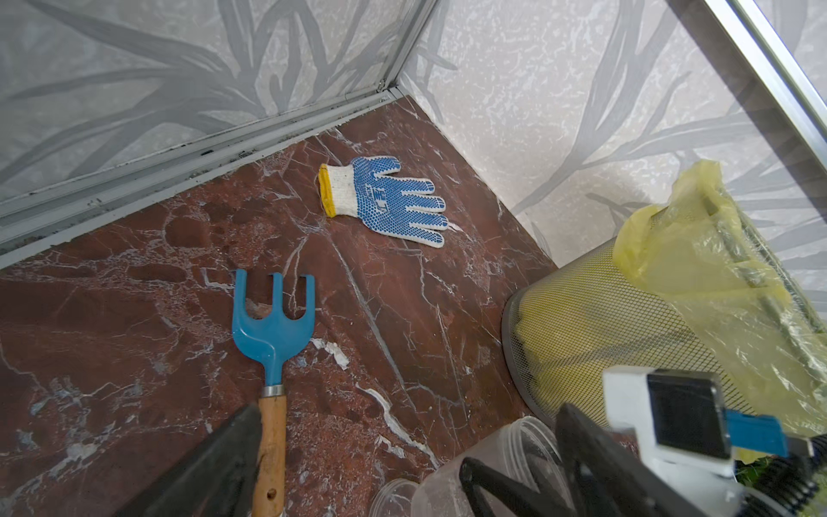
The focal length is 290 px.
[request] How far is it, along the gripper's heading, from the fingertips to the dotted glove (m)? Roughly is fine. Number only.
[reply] 0.36
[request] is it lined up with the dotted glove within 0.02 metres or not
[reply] No.
